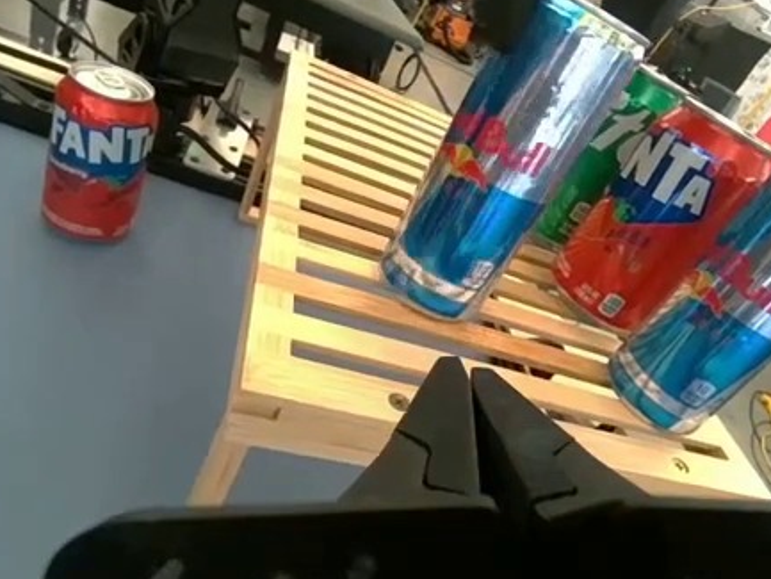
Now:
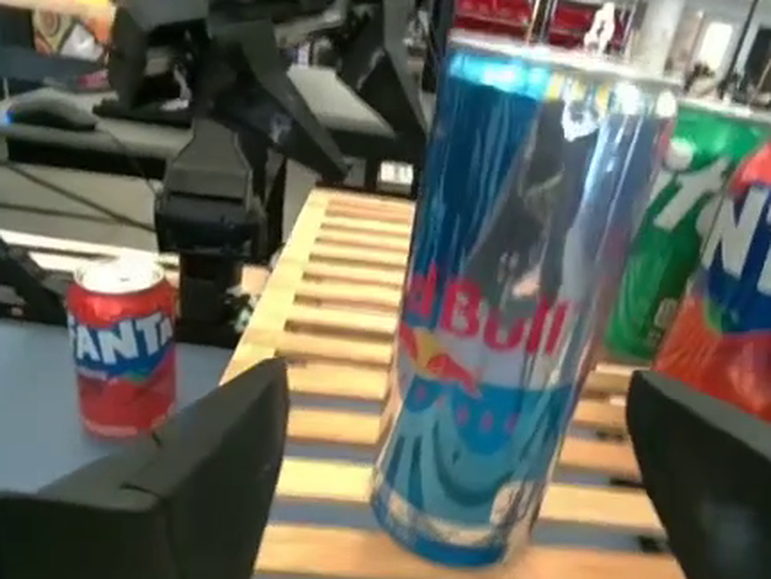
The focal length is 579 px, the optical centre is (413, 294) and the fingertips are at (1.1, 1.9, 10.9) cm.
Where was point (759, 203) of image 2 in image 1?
[668, 142]
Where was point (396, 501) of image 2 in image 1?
[407, 261]
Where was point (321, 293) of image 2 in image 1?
[320, 139]
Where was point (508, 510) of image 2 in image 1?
[476, 278]
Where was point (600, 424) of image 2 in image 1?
[523, 274]
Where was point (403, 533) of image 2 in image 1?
[406, 283]
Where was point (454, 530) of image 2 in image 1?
[441, 282]
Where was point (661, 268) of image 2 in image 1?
[584, 177]
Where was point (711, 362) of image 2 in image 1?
[610, 241]
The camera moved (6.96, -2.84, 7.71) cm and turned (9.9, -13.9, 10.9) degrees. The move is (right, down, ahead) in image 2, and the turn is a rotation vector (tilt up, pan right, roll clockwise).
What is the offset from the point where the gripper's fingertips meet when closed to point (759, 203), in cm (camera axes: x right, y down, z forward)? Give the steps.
Same point in image 1: (668, 142)
Lens distortion: small
Without the rotation = (668, 142) rotated by (-9.9, 13.9, -10.9) degrees = (814, 167)
Shift in x = 814 - 759 = 55 px
Pixels from centre = 814 - 413 = 401 px
Depth = (focal length · move right - pixels from centre · move ahead) / shift = (579 · 6.96 - 401 · 7.71) / 55 = (4029.84 - 3091.71) / 55 = 938.13 / 55 = 17.1 cm
Right of the camera = (x - centre x) · depth / focal length = (759 - 413) · 17.1 / 579 = 10.2 cm
Down from the camera = (y - centre y) · depth / focal length = (203 - 294) · 17.1 / 579 = -2.7 cm
Offset = (right, down, depth) - fingertips = (10.2, -2.7, 17.1) - (1.1, 1.9, 10.9) = (9.1, -4.6, 6.2) cm
Is that point where the fingertips would close? no
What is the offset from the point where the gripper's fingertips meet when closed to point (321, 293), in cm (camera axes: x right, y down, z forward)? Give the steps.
Same point in image 1: (320, 139)
Lens distortion: small
Without the rotation = (320, 139) rotated by (-9.9, 13.9, -10.9) degrees = (444, 250)
Shift in x = 444 - 321 = 123 px
Pixels from centre = 444 - 413 = 31 px
Depth = (focal length · move right - pixels from centre · move ahead) / shift = (579 · 6.96 - 31 · 7.71) / 123 = (4029.84 - 239.01) / 123 = 3790.83 / 123 = 30.8 cm
Right of the camera = (x - centre x) · depth / focal length = (321 - 413) · 30.8 / 579 = -4.9 cm
Down from the camera = (y - centre y) · depth / focal length = (293 - 294) · 30.8 / 579 = -0.1 cm
Offset = (right, down, depth) - fingertips = (-4.9, -0.1, 30.8) - (1.1, 1.9, 10.9) = (-6.0, -2.0, 19.9) cm
Is that point where the fingertips would close? no
